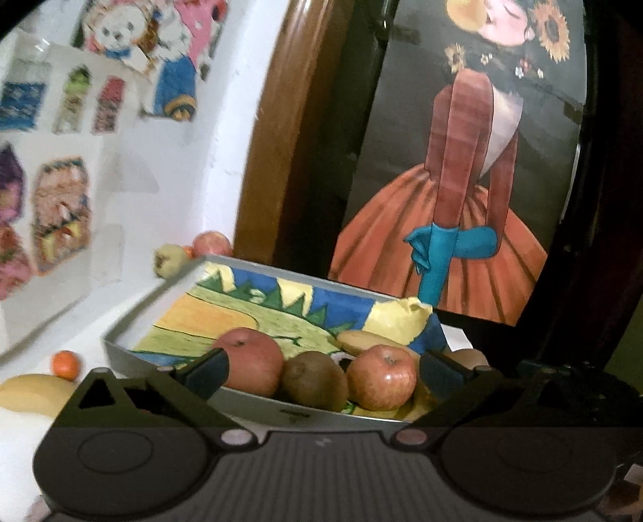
Depth of the point at 378,504 from the viewer? In cm, please. Return JSON. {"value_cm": 3.9}
So is the point at 426,272 further from the camera than 40 centimetres, would you say? Return JSON. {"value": true}
For this image, determine the depth of the point at 232,292. In cm, please. Return JSON. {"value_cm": 42.1}
How far is the point at 232,292 from the point at 184,293? In cm, please. Return JSON. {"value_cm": 7.3}
If I'm looking through this camera, how far away is the point at 328,216? In cm, please. Return JSON. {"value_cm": 71.9}
The point at 129,125 and the point at 184,293: how much farther off is the second one? In cm, please. Return JSON. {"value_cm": 12.6}
